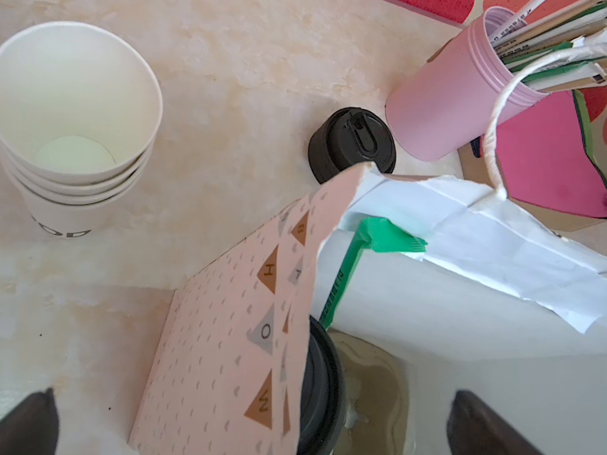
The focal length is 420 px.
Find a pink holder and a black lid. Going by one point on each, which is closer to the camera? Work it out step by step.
Pink holder: pixel (437, 110), depth: about 47.2 cm
Black lid: pixel (325, 401), depth: about 20.2 cm
Comparison: 20.2 < 47.2
Closer: black lid
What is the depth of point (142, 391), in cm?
32.1
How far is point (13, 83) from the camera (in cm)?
23.2
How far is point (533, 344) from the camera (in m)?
0.254
